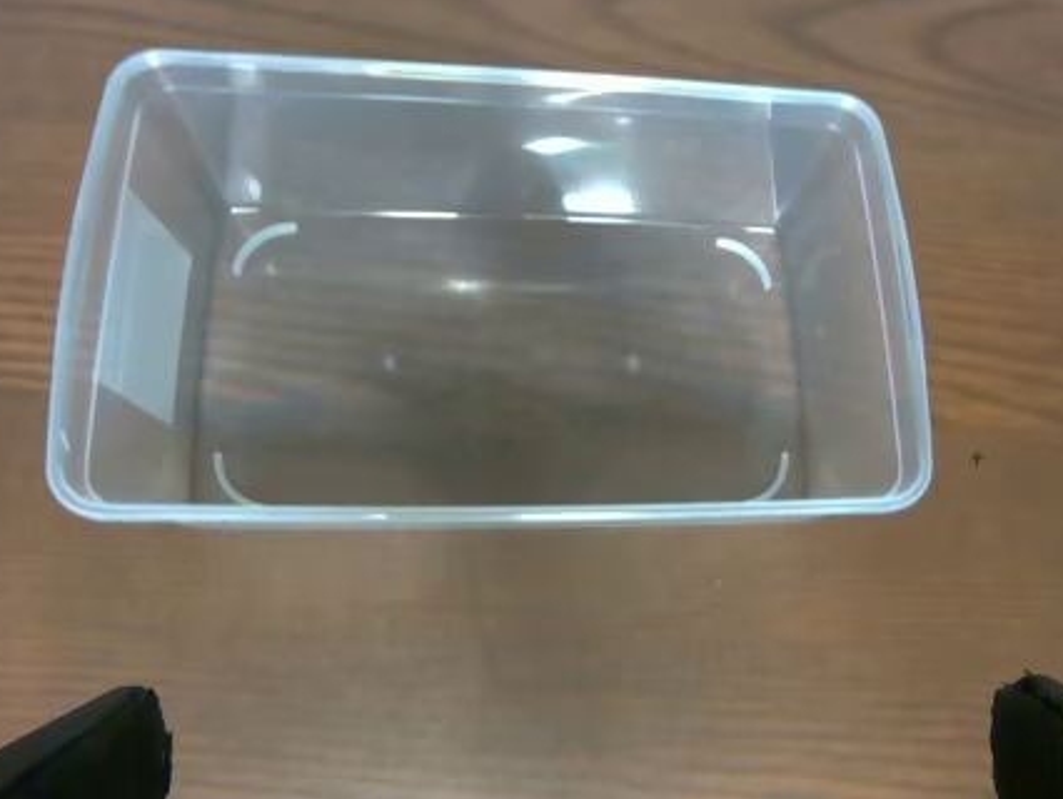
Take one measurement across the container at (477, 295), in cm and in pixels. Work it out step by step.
Real size: about 32.0 cm
Opposite edges: (64, 282), (917, 315)
Size in the image = sqrt((917 - 64)^2 + (315 - 282)^2) = 854 px
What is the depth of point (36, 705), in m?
0.335
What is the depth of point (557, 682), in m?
0.366
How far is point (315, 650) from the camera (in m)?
0.356
